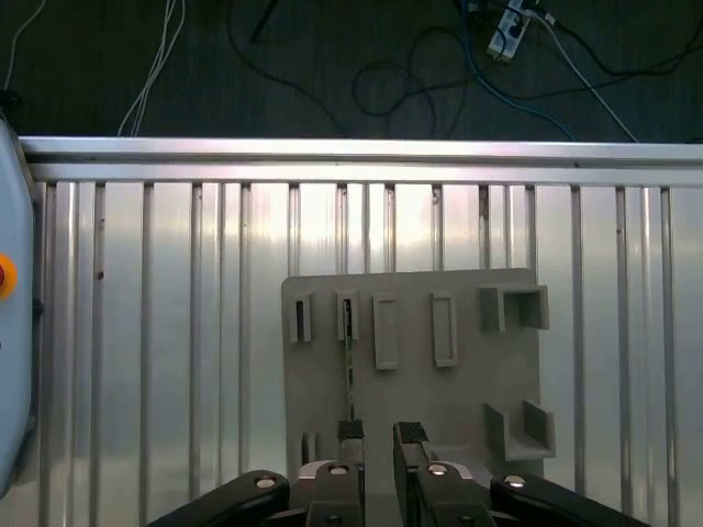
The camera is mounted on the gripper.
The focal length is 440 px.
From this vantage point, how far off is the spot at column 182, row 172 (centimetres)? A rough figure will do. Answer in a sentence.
Along the camera's viewing axis, the spot at column 182, row 172 is 36 centimetres out.
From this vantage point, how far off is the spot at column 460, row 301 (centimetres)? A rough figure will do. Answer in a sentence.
Along the camera's viewing axis, the spot at column 460, row 301 is 35 centimetres out.
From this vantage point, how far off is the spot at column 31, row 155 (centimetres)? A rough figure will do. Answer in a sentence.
Along the camera's viewing axis, the spot at column 31, row 155 is 36 centimetres out.
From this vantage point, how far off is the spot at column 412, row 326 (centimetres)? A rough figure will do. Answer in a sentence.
Along the camera's viewing axis, the spot at column 412, row 326 is 35 centimetres out.
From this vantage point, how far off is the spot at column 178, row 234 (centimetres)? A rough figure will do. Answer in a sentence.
Along the camera's viewing axis, the spot at column 178, row 234 is 36 centimetres out.
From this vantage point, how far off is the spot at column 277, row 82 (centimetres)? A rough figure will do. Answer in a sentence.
Along the camera's viewing axis, the spot at column 277, row 82 is 119 centimetres out.
